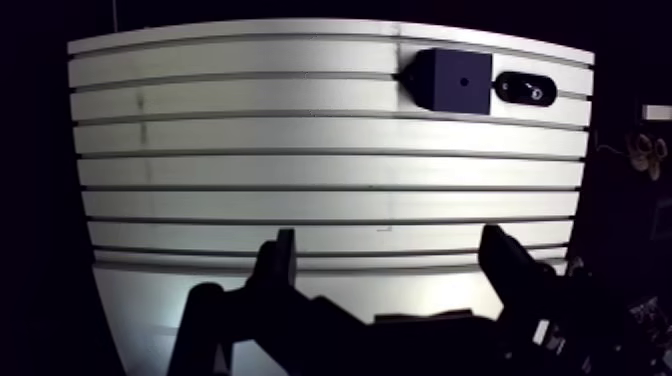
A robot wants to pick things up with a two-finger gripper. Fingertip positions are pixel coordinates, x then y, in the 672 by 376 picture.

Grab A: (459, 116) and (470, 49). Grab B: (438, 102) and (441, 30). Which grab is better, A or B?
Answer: A

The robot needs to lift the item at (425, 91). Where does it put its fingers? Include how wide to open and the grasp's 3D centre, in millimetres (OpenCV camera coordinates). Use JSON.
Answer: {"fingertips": [[446, 116], [448, 44]], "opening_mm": 90, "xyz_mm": [155, -137, 439]}

